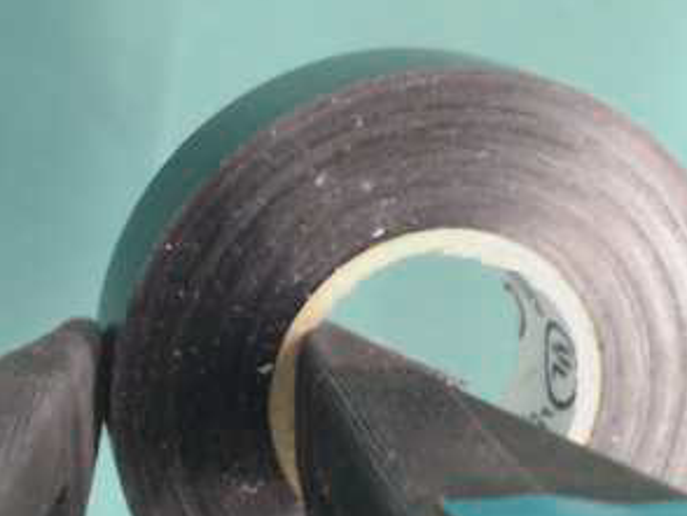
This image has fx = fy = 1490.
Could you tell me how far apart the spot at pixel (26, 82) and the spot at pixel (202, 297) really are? Straight line: 10.7 cm.
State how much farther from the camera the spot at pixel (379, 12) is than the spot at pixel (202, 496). 10.9 cm.
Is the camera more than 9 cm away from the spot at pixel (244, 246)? yes
